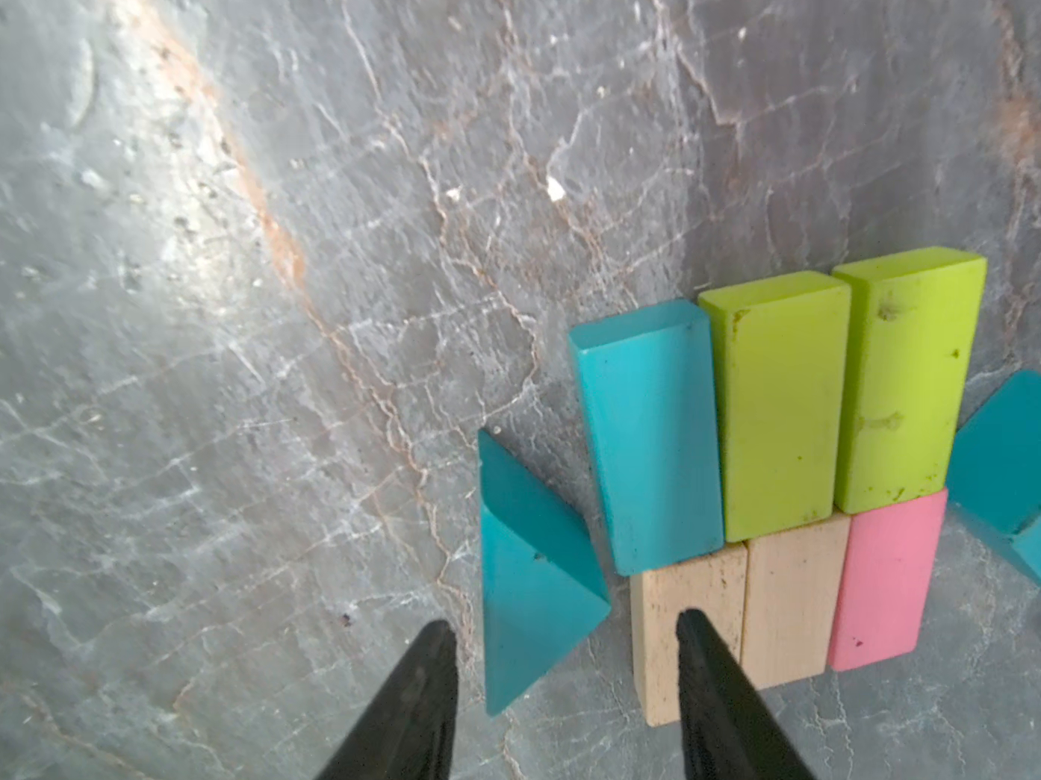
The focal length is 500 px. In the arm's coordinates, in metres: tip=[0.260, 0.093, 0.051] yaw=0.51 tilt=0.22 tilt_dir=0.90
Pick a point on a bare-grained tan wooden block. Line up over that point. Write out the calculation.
Bare-grained tan wooden block: pixel (793, 601)
Going straight down, the gripper lands at: (550, 607)
Gap right in the image ≈ 0.074 m
Gap up in the image ≈ -0.026 m
Image right, in the arm's axes = (cos(yaw), sin(yaw)) = (cos(0.51), sin(0.51)) = (0.873, 0.488)
Image up, in the arm's axes = (-sin(yaw), cos(yaw)) = (-0.488, 0.873)
Move = gap right · image right + gap up · image up = 0.074 · (0.873, 0.488) + (-0.026) · (-0.488, 0.873) = (0.077, 0.013) m
New position = tip + move = (0.260, 0.093) + (0.077, 0.013) = (0.337, 0.106) m
Length of the move = √(0.077² + 0.013²) = 0.078 m
Lined up before the move (within 0.02 m)? 0.078 ≥ 0.02, so no
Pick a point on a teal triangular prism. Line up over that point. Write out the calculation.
Teal triangular prism: pixel (530, 563)
Going straight down, the gripper lands at: (550, 607)
Gap right in the image ≈ -0.004 m
Gap up in the image ≈ 0.011 m
Image right, in the arm's axes = (cos(yaw), sin(yaw)) = (cos(0.51), sin(0.51)) = (0.873, 0.488)
Image up, in the arm's axes = (-sin(yaw), cos(yaw)) = (-0.488, 0.873)
Move = gap right · image right + gap up · image up = -0.004 · (0.873, 0.488) + 0.011 · (-0.488, 0.873) = (-0.009, 0.008) m
New position = tip + move = (0.260, 0.093) + (-0.009, 0.008) = (0.251, 0.101) m
Length of the move = √((-0.009)² + 0.008²) = 0.012 m
Lined up before the move (within 0.02 m)? 0.012 < 0.02, so yes
